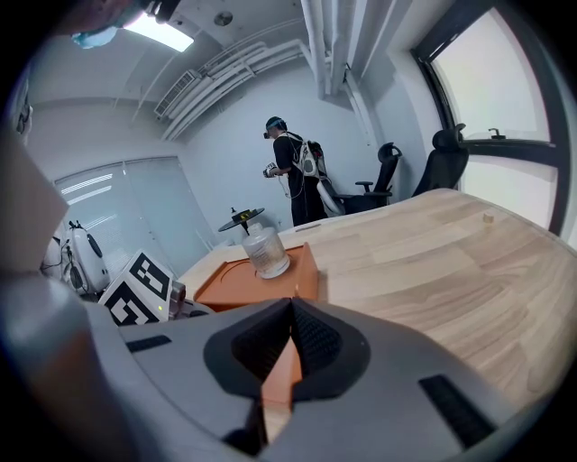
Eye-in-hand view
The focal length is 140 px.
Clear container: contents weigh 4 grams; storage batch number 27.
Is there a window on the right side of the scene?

Yes, there is a dark-framed window on the right side.

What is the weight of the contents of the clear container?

The contents of the clear container weigh 4 grams.

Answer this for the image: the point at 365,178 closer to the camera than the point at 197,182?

Yes.

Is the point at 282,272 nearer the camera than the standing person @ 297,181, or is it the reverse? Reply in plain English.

Looks like the point at 282,272.

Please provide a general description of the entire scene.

The view looks past dark gripper jaws across a light wooden surface, where a clear container rests on an orange, box-like object. Beyond it, a person in dark clothing wears a pack on the back and headgear, near black office chairs. The room has white walls, exposed pipes overhead and a dark-framed window.

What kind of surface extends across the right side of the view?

It is a tabletop with a light wood-grain finish.

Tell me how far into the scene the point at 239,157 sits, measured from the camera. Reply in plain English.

Somewhere near 1.95 metres.

